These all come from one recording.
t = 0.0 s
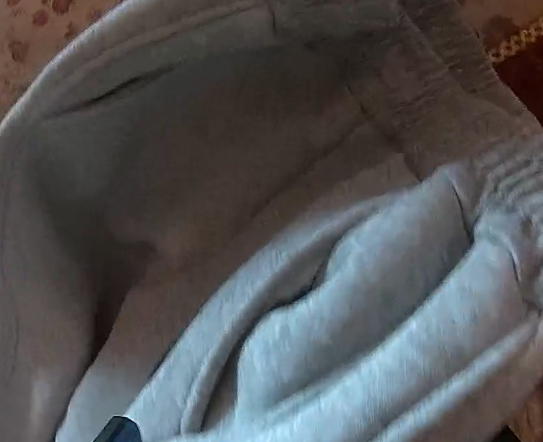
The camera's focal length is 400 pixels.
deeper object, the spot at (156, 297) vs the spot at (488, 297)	spot at (156, 297)
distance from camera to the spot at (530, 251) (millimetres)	81
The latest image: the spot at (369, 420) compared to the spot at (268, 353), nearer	spot at (369, 420)
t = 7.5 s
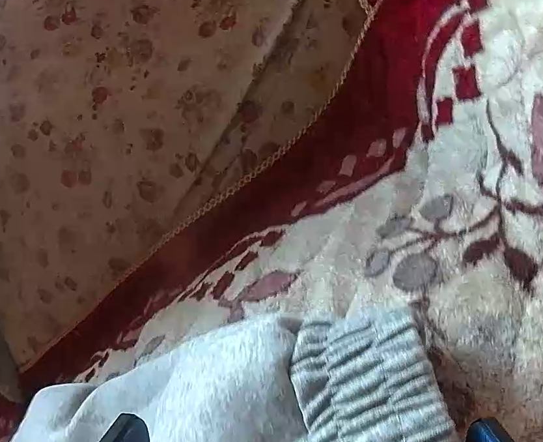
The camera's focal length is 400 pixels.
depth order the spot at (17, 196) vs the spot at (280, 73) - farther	spot at (17, 196)
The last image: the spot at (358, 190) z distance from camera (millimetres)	310
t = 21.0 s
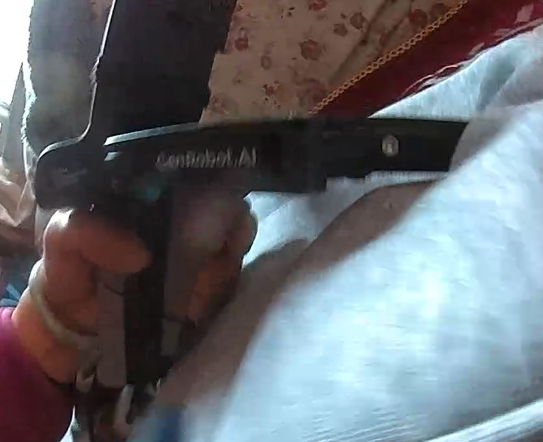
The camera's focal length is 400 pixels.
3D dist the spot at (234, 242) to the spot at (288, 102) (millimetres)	331
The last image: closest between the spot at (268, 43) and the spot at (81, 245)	spot at (81, 245)
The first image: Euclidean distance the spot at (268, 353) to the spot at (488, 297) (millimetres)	60
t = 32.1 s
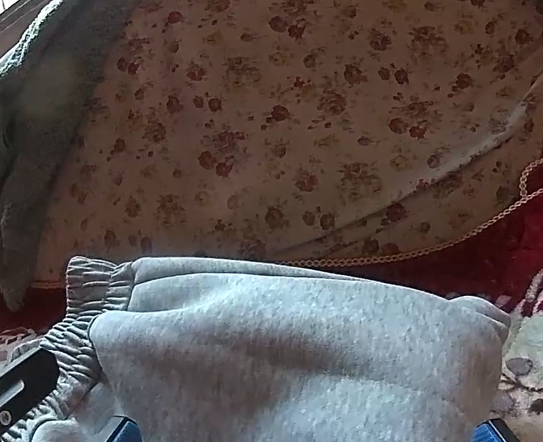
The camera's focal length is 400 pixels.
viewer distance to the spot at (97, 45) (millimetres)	577
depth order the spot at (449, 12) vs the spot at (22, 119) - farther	spot at (22, 119)
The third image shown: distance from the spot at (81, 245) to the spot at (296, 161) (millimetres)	97
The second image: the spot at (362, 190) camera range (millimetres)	307
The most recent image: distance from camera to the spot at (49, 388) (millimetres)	127
